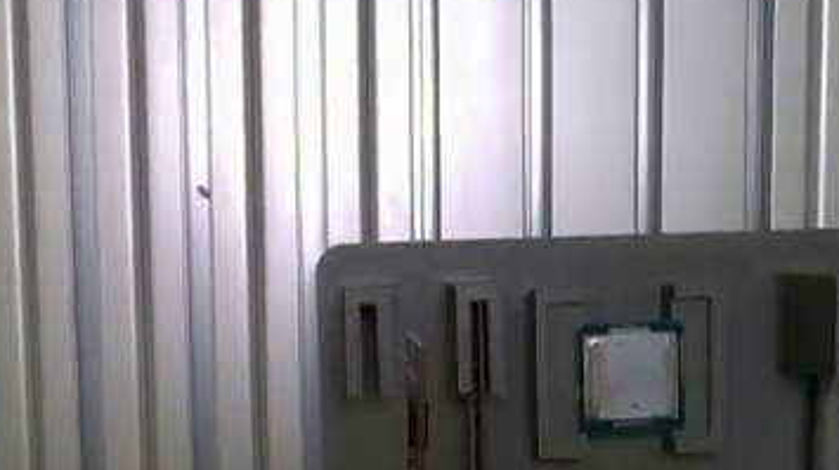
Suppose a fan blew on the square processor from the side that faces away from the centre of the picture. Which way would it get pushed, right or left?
left
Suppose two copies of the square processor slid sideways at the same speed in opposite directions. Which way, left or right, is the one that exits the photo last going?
left
